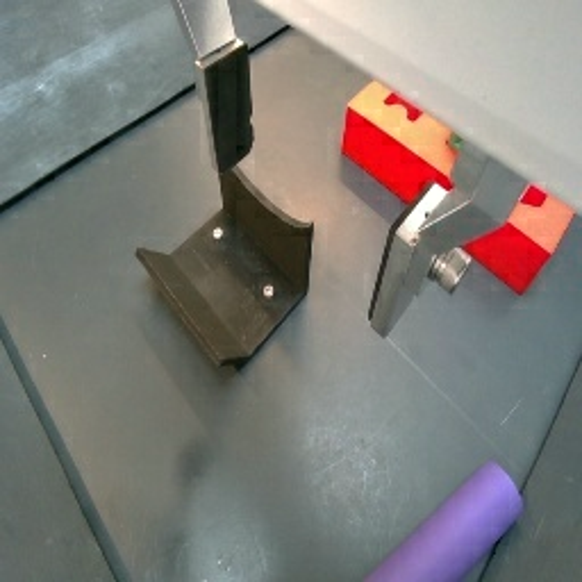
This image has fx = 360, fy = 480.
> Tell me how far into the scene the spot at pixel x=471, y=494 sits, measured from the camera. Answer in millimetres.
241
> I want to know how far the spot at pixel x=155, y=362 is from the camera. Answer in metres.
0.312
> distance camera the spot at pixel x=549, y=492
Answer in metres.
0.251
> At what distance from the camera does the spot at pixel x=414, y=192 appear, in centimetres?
38.3
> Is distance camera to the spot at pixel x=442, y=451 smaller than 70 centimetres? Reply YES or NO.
YES
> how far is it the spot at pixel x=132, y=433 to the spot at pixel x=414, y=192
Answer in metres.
0.327
